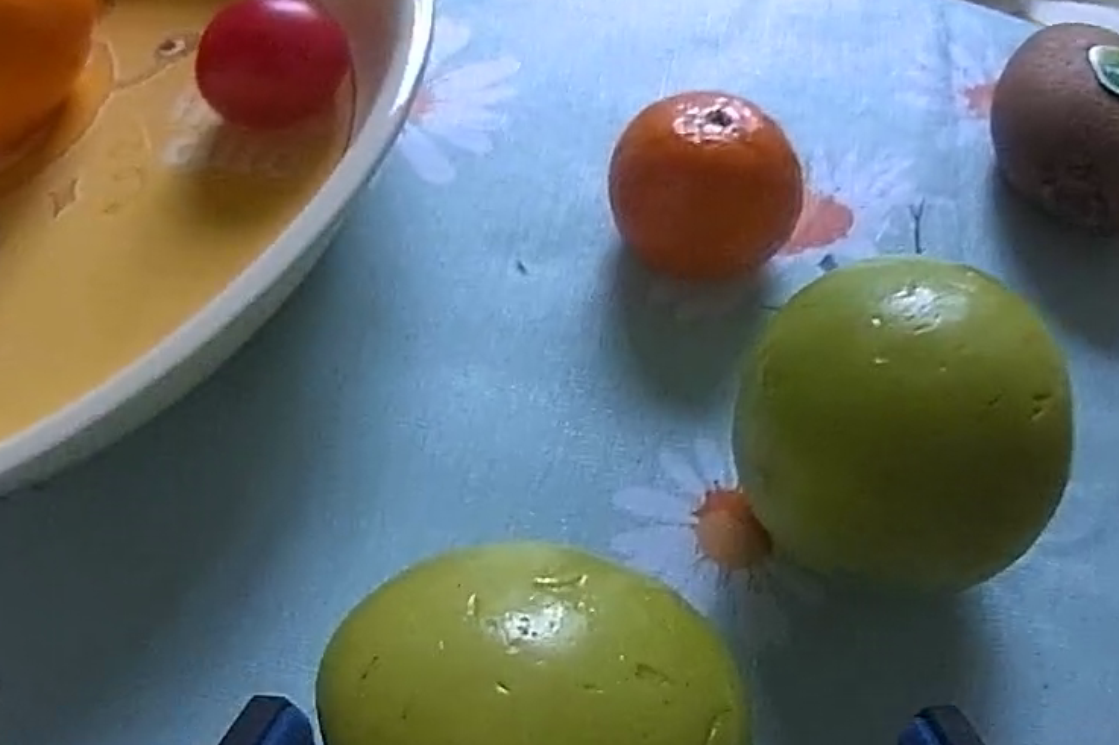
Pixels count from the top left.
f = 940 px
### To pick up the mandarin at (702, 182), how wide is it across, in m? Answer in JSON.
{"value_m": 0.04}

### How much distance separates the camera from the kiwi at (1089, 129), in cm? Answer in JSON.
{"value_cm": 17}

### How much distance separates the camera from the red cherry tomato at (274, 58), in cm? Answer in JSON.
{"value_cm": 17}

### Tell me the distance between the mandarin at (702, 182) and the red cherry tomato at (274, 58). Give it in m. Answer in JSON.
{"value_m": 0.09}

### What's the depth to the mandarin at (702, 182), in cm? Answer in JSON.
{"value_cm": 16}

